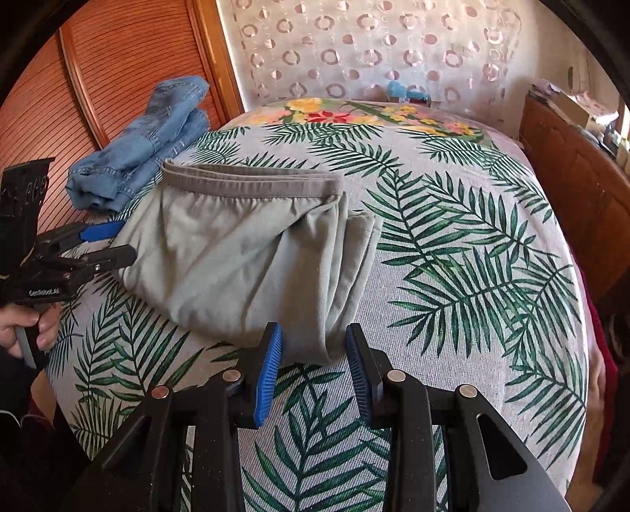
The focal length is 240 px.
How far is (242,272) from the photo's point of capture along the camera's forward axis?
15.7cm

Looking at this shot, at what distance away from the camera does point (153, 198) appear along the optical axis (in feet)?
0.627

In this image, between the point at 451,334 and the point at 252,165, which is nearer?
the point at 451,334

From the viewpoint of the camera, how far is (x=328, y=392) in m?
0.117

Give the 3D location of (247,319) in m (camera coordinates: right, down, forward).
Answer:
(-0.037, 0.028, 0.141)

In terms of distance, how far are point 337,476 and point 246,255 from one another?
0.464ft

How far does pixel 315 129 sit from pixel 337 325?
0.285m

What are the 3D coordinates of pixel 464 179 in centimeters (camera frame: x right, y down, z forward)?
(15.7, -9.3, 20.7)

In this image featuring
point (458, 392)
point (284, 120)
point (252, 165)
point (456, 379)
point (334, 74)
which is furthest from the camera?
point (334, 74)

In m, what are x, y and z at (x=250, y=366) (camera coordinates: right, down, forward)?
(-0.022, 0.035, 0.086)

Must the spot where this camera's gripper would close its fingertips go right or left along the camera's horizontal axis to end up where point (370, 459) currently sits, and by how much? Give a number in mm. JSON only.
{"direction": "right", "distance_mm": 28}

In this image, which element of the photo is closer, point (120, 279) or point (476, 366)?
point (476, 366)

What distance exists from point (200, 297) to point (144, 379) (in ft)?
0.258

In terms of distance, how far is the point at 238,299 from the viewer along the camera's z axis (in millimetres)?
148

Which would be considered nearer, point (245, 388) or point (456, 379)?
point (245, 388)

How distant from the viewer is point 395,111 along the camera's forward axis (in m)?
0.959

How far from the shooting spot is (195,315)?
0.149 metres

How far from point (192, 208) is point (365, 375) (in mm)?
177

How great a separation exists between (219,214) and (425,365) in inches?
6.74

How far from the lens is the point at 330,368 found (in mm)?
124

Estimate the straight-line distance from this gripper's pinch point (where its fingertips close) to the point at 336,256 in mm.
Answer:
54

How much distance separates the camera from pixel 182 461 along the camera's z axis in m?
0.052

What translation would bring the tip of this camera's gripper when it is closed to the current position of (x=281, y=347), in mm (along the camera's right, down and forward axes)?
(-15, 1, -8)

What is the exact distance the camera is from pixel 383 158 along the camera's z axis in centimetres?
24.1

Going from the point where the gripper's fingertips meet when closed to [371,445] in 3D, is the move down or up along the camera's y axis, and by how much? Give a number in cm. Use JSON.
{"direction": "down", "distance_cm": 4.7}

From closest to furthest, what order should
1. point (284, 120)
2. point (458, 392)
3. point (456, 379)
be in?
point (458, 392) → point (456, 379) → point (284, 120)
